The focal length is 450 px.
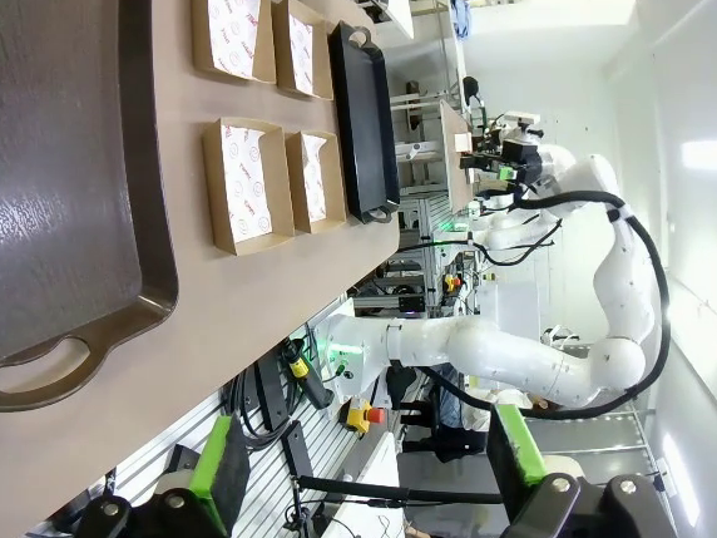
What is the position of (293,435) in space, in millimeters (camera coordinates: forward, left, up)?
(878, 133, -339)

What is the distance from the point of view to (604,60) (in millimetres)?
3945

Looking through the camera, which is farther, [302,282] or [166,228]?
[302,282]

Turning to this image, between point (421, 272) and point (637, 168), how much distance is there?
9.709 feet

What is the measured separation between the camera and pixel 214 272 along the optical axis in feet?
1.511

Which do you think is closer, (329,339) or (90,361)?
(90,361)

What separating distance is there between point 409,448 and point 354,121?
318.2 cm

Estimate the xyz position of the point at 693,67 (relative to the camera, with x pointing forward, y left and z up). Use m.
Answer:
(2.355, -2.367, 1.441)

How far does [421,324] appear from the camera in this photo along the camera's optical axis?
1.031 meters

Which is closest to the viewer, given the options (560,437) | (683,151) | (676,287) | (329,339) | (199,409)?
(199,409)

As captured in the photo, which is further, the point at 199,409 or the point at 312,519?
the point at 312,519

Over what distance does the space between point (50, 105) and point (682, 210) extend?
3908mm

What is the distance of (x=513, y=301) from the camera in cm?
264.9

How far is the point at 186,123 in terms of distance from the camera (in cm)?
41.7

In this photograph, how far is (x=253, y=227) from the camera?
1.752ft

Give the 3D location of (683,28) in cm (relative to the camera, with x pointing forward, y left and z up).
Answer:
(235.4, -236.0, 176.7)

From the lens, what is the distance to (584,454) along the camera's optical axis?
152.72 inches

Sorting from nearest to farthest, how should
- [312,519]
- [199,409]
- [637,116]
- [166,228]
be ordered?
[166,228] < [199,409] < [312,519] < [637,116]

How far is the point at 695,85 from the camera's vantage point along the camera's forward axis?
2.407 metres

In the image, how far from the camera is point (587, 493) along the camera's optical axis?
0.091 metres

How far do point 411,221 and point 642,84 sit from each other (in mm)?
2880

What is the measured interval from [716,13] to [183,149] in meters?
3.130

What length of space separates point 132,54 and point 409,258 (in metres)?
2.411
